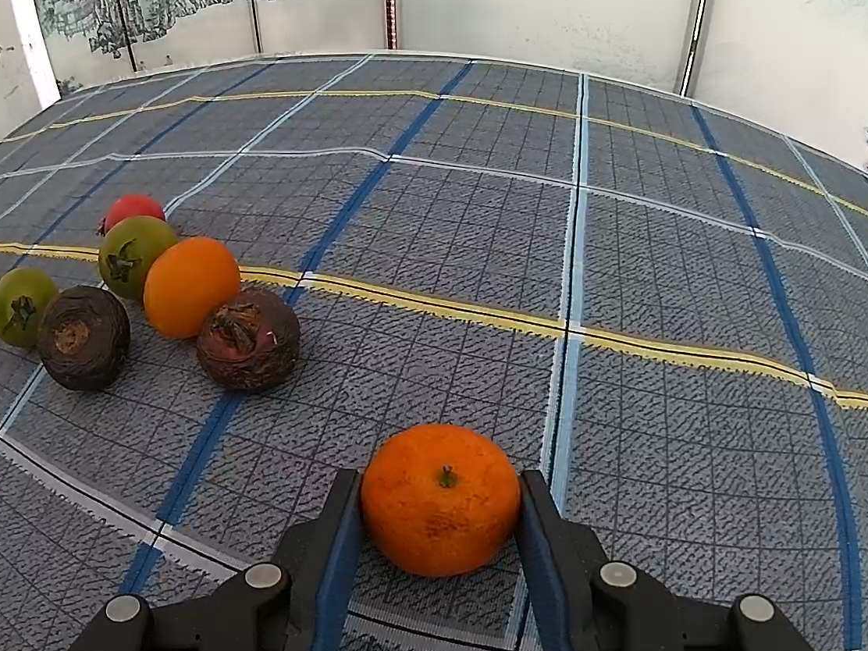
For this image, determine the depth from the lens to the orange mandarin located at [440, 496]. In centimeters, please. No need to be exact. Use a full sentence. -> From where the picture was taken, the orange mandarin located at [440, 496] is about 10 cm away.
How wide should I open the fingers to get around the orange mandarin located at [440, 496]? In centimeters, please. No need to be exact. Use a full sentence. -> Measured across, the orange mandarin located at [440, 496] comes to 4 cm.
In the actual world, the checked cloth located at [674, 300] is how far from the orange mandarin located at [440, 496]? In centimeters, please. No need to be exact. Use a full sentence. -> The direct distance between the checked cloth located at [674, 300] and the orange mandarin located at [440, 496] works out to 13 cm.
